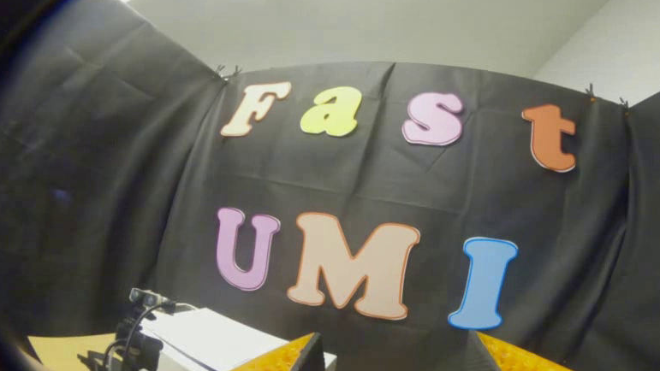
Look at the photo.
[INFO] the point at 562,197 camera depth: 589 mm.
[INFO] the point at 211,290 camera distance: 866 mm.
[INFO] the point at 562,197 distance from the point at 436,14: 1625 mm.
